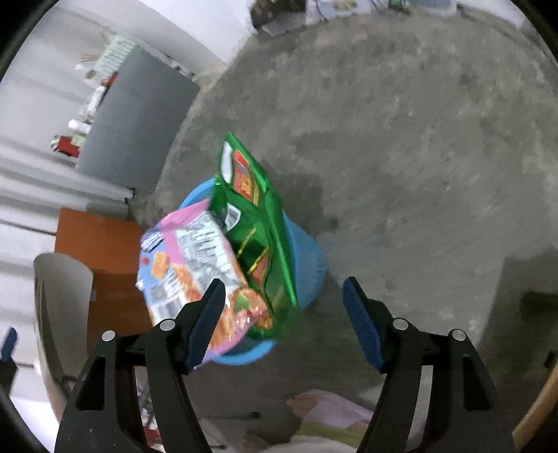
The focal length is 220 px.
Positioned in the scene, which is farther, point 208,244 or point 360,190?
point 360,190

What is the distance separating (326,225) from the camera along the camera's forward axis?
17.66 inches

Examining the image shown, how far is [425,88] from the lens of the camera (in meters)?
0.360

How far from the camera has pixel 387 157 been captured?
402 mm

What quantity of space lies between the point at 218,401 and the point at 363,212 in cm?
73.5

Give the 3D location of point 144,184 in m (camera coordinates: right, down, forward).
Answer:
(-0.590, -0.186, 0.749)

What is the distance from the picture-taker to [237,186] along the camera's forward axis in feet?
0.740

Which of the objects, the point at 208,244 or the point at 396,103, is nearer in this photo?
the point at 208,244

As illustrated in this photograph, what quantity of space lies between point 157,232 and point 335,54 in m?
0.671

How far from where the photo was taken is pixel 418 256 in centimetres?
35.3

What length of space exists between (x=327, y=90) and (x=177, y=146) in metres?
0.643

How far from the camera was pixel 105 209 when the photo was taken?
2.652 ft

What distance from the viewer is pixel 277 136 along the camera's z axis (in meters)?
0.539

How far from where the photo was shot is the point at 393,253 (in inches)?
14.86

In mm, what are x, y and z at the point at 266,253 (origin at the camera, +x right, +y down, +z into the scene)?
(-21, 27, 238)

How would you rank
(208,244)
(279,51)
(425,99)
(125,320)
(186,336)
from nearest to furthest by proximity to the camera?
(186,336)
(208,244)
(425,99)
(125,320)
(279,51)

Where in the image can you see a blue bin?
(307,265)

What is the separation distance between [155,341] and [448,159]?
512mm
